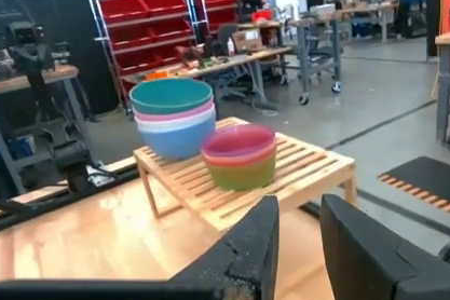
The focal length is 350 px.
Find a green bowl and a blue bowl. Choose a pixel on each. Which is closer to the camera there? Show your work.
Green bowl: at (239, 178), depth ≈ 50.7 cm
Blue bowl: at (174, 145), depth ≈ 61.9 cm
Depths: 50.7 < 61.9
Closer: green bowl
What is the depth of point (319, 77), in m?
5.196
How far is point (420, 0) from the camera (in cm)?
670.6
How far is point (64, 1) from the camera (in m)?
4.233
